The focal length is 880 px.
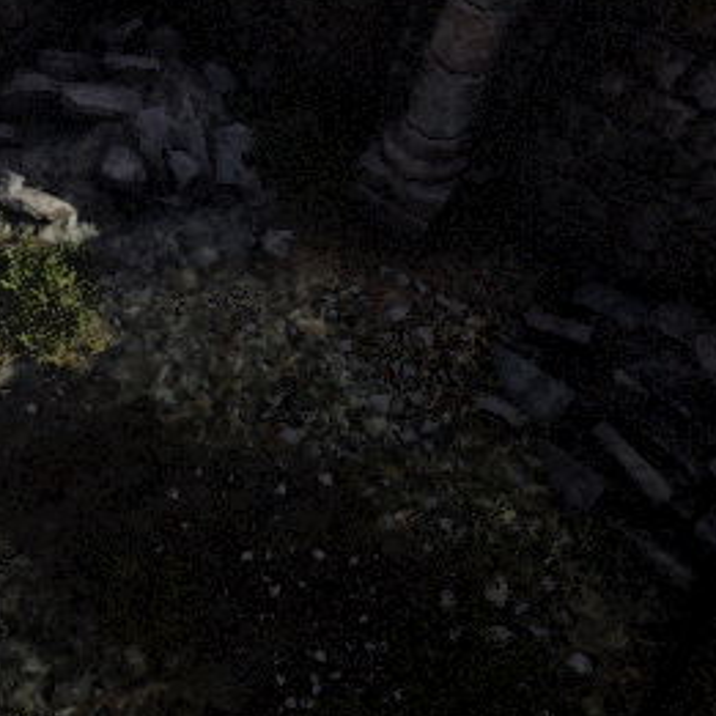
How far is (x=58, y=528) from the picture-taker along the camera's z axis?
7679 millimetres

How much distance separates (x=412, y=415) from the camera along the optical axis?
8.87 meters

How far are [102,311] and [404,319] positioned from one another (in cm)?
316

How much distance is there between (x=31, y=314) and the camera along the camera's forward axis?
8.50 m

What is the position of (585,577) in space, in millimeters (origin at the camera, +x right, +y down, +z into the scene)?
(1984, 1994, 8492)

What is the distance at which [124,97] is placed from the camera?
30.8 feet

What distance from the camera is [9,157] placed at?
9.14 m

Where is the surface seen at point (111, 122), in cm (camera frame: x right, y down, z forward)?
(-275, -261, 934)

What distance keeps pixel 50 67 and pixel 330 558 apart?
6.19 meters

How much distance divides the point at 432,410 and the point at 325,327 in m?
1.37

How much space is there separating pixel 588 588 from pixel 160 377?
4441mm

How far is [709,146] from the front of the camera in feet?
27.1

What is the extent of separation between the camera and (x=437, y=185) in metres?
9.25

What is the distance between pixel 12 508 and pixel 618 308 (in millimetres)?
6353

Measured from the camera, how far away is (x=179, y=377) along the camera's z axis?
8.62 m

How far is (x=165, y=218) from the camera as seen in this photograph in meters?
9.28

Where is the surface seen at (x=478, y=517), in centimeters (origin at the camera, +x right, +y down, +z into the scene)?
(104, 147, 849)

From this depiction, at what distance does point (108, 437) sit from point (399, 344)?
313cm
